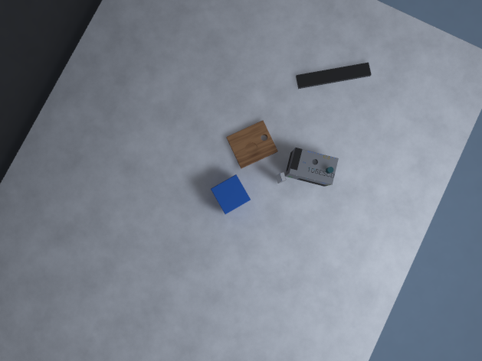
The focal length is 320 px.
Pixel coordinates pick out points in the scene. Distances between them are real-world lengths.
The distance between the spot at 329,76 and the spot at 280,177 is 270 mm.
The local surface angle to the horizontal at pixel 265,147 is 0°.
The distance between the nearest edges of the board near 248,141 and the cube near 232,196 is 21 mm.
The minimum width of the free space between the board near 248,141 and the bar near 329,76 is 112 mm.
